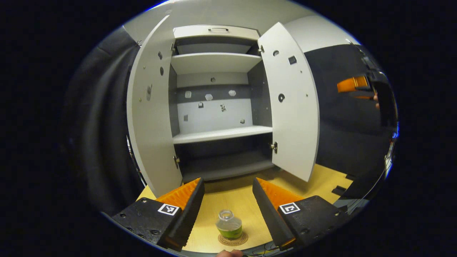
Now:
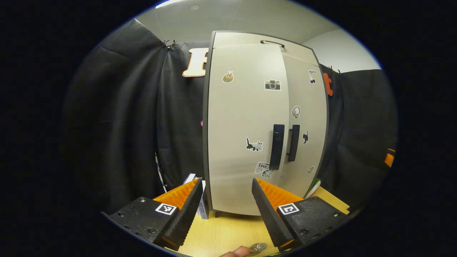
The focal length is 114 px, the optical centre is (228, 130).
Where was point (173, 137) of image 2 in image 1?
hidden
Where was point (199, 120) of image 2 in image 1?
hidden
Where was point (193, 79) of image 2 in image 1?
hidden
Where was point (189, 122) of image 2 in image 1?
hidden
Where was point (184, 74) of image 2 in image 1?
hidden
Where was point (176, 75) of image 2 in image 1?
hidden
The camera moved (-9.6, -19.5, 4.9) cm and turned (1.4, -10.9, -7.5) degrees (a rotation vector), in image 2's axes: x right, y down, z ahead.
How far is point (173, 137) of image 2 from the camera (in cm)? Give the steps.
In image 1: hidden, so can't triangulate
Depth ~ 74.2 cm
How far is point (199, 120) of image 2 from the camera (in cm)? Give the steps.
In image 1: hidden, so can't triangulate
Depth ~ 75.3 cm
